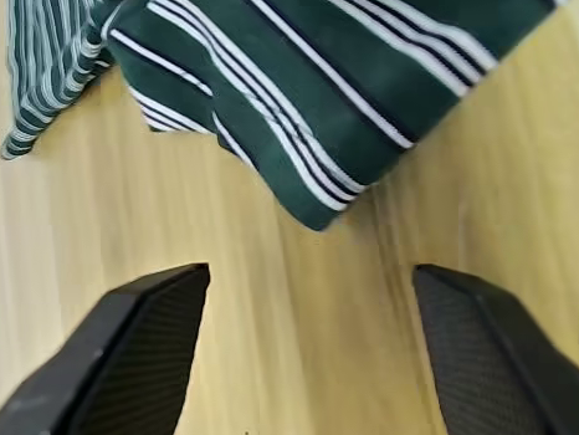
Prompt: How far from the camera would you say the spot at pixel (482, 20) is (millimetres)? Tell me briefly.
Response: It's about 92 mm away.

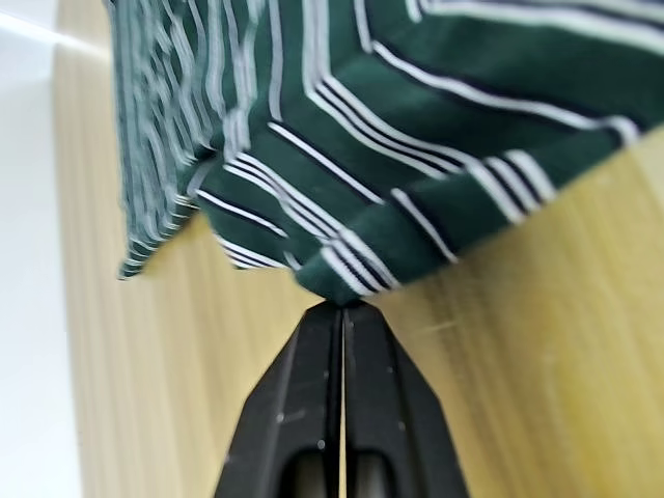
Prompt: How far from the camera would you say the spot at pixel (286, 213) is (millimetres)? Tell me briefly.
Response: It's about 124 mm away.

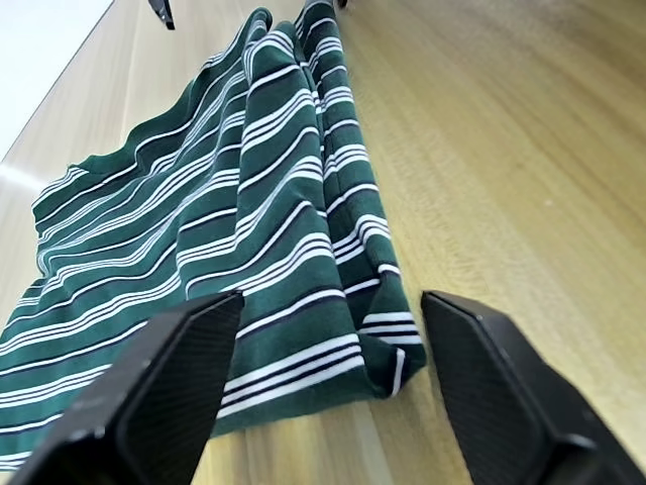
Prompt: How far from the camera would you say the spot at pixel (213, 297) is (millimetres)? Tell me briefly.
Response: It's about 86 mm away.

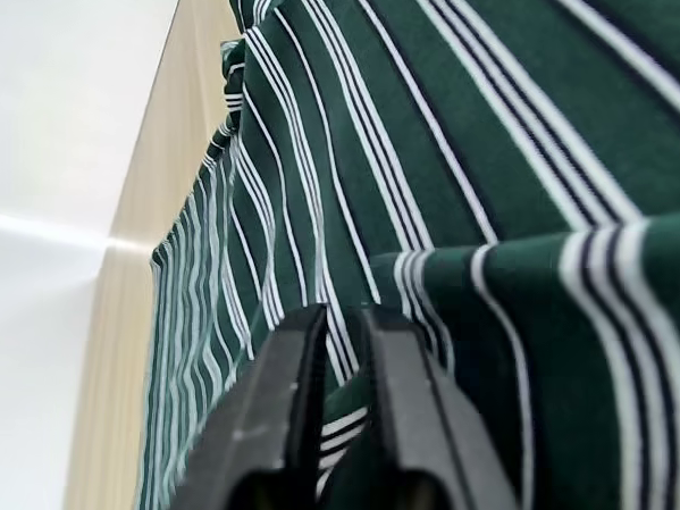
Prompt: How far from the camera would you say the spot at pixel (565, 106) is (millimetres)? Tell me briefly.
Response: It's about 88 mm away.

